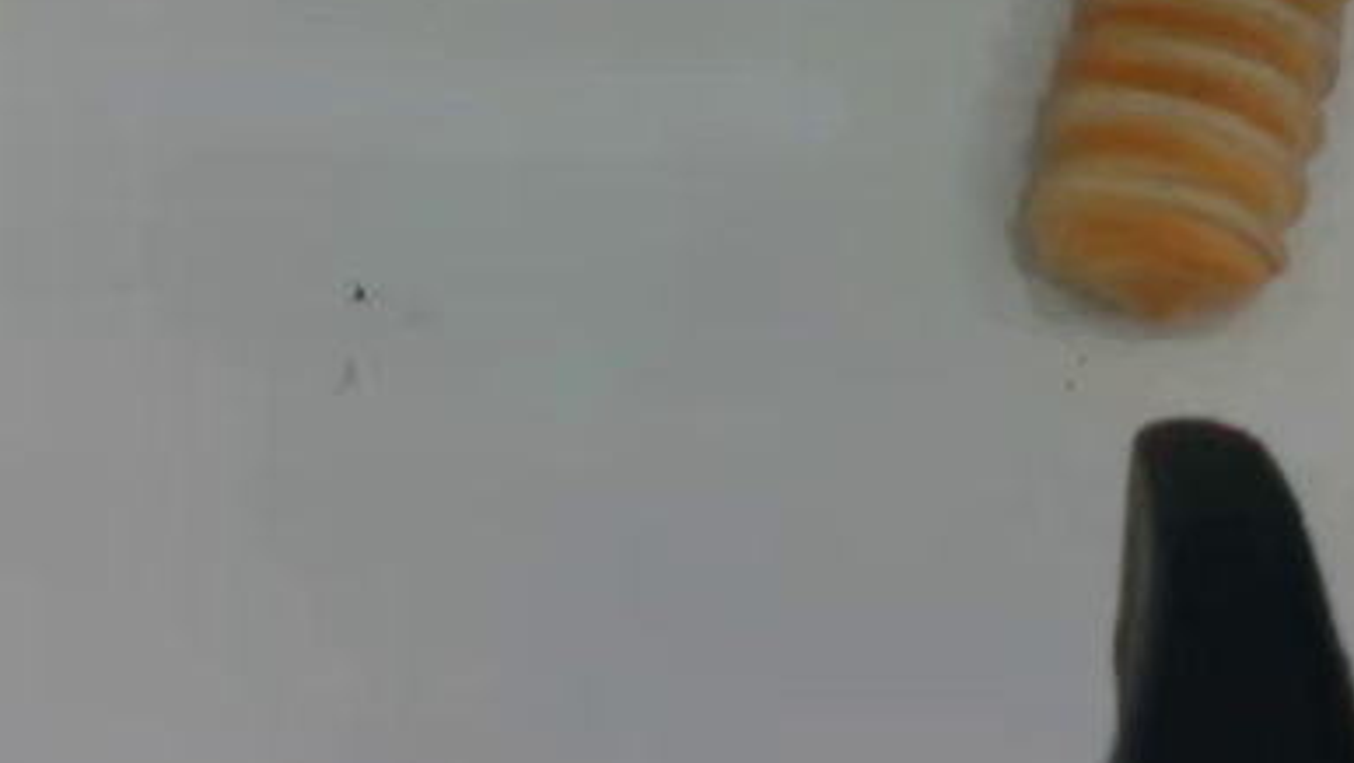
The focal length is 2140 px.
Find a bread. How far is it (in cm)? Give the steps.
Location: (1180, 138)
Opposite edges: (1076, 23), (1327, 90)
Span in pixels = sqrt((1327 - 1076)^2 + (90 - 23)^2) = 260 px
Actual span: about 6.2 cm
Depth = focal length * actual span / span in pixels = 2140 * 6.2 / 260 = 51.0 cm
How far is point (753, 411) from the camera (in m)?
0.494
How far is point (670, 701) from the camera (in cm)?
45.8
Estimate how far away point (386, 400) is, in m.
0.490
